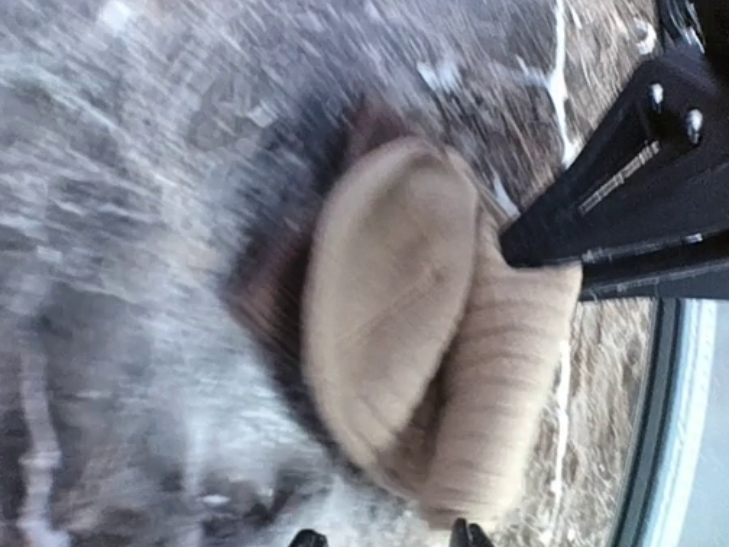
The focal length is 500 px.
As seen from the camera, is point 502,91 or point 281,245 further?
point 502,91

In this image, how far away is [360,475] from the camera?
0.117m

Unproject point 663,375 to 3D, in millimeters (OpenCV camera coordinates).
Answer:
(166, 56, 238)

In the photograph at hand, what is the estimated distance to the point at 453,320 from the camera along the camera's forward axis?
0.118 m

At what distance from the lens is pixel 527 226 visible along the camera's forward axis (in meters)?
0.128

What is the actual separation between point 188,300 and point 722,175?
115 millimetres

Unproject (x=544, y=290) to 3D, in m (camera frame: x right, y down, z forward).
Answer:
(0.045, 0.004, 0.119)

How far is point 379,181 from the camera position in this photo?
0.380 ft

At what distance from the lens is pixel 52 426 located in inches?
3.02

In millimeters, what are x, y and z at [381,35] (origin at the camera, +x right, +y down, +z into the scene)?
(4, -67, 129)

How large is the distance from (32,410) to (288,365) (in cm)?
5.5

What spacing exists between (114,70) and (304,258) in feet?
0.192

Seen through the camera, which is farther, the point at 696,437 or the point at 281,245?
the point at 696,437

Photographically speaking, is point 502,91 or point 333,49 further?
point 502,91

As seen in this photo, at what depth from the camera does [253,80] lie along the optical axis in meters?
0.106

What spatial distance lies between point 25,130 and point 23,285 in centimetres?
2.9

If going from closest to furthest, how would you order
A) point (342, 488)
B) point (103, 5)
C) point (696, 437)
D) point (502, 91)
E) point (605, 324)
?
point (103, 5) → point (342, 488) → point (502, 91) → point (605, 324) → point (696, 437)

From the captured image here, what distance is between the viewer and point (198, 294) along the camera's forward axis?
96 mm

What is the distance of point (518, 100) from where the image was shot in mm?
165

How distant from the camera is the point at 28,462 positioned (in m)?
0.073

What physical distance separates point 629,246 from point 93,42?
128 millimetres

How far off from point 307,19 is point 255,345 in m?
0.081

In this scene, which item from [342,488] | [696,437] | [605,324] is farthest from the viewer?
[696,437]
